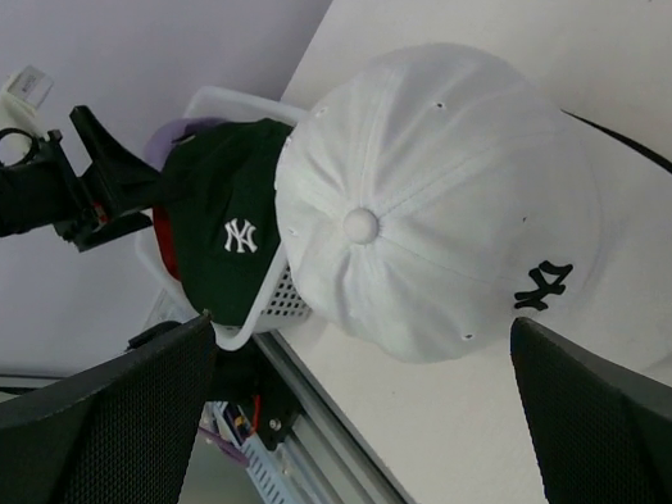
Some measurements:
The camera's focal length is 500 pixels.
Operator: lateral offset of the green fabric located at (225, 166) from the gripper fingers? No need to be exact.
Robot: left by 6 in
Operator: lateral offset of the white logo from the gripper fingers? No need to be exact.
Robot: left by 5 in
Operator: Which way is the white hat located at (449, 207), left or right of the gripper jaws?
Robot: right
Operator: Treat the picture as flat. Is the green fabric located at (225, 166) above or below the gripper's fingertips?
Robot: above
